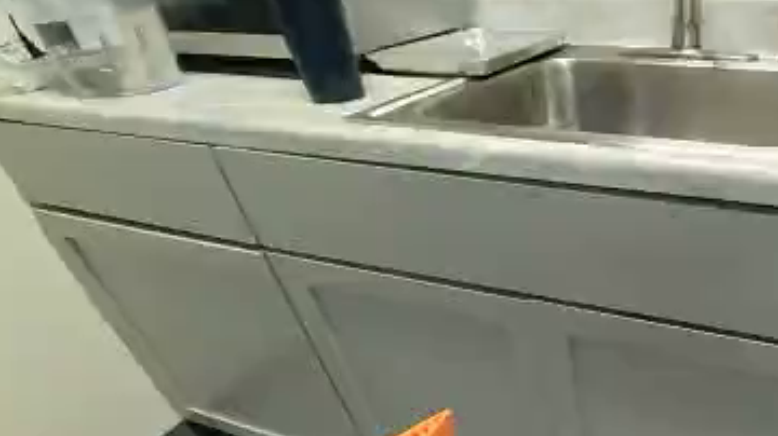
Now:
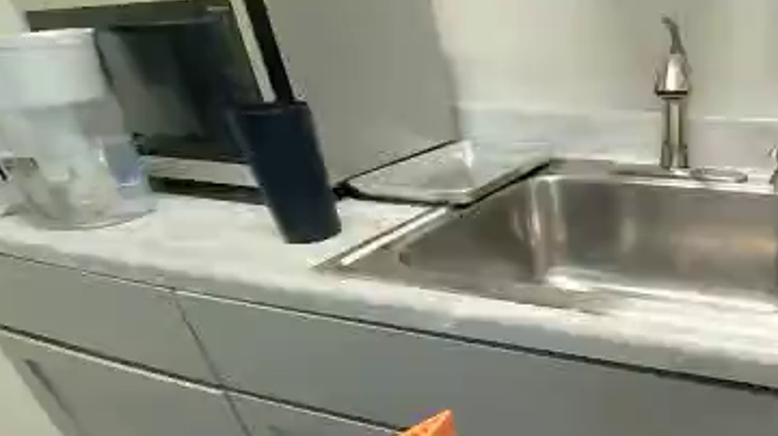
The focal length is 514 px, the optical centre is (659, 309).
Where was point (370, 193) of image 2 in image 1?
[388, 67]
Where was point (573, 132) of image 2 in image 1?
[583, 18]
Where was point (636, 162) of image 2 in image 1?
[646, 46]
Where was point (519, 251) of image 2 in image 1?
hidden
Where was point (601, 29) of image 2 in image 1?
out of view
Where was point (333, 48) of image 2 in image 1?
out of view
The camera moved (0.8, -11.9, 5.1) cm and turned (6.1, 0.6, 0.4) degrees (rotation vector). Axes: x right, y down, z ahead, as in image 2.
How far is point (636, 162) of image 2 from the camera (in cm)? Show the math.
Match in image 1: (646, 46)
Lens distortion: small
Corrected for the turn = (646, 46) rotated by (-6.1, -0.6, -0.4) degrees = (640, 112)
Disparity in y = 112 - 162 = -50 px
Pixels from centre = 112 - 309 = -197 px
Depth = (focal length * move down - pixels from centre * move ahead) / disparity = (514 * (-11.9) - (-197) * 5.1) / (-50) = (-6116.6 - (-1004.7)) / (-50) = -5111.9 / (-50) = 102.2 cm
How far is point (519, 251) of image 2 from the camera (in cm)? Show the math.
Match in image 1: hidden, so can't triangulate
Depth by eye ≈ 93.4 cm
